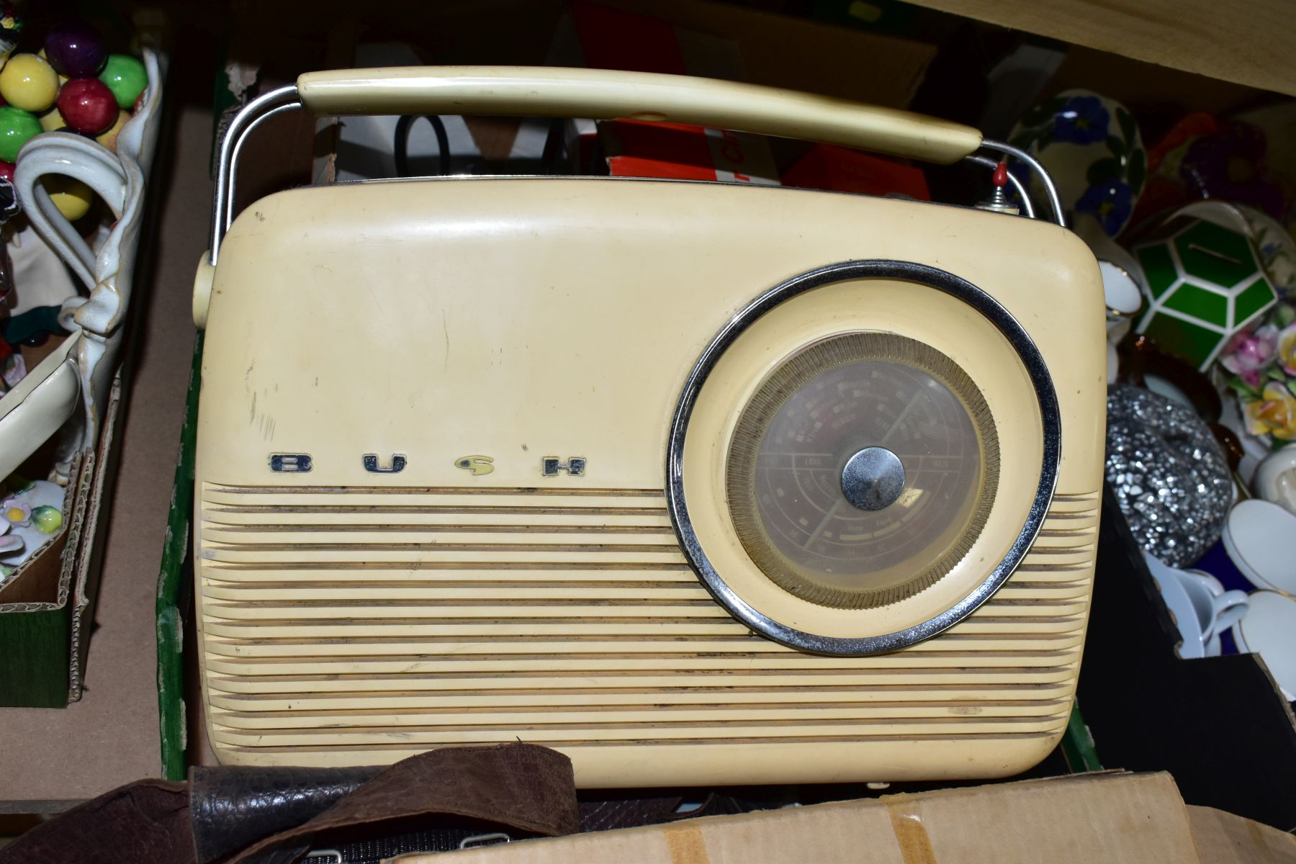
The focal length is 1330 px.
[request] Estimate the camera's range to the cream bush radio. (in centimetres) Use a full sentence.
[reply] The range from the camera to the cream bush radio is 47.2 centimetres.
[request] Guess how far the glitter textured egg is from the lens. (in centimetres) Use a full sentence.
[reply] The z-distance from the camera to the glitter textured egg is 64.7 centimetres.
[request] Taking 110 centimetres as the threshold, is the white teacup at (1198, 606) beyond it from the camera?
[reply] no
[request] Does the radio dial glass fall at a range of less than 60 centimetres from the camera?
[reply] yes
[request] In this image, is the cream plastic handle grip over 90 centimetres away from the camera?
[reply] no
